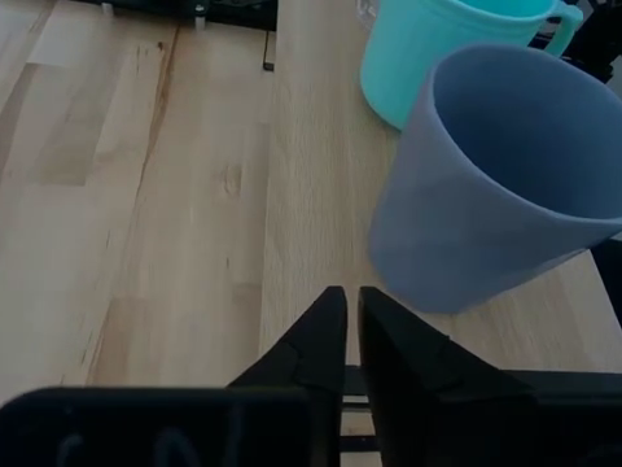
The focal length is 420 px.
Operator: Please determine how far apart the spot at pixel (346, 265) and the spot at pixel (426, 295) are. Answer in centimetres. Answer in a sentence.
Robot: As the crow flies, the spot at pixel (346, 265) to the spot at pixel (426, 295) is 4.5 centimeters.
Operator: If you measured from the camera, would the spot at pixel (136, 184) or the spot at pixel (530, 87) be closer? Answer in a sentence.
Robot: Between the spot at pixel (136, 184) and the spot at pixel (530, 87), the lens is nearest to the spot at pixel (530, 87).
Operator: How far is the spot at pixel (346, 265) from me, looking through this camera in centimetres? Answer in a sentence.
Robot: The distance from the camera to the spot at pixel (346, 265) comes out to 22.2 centimeters.
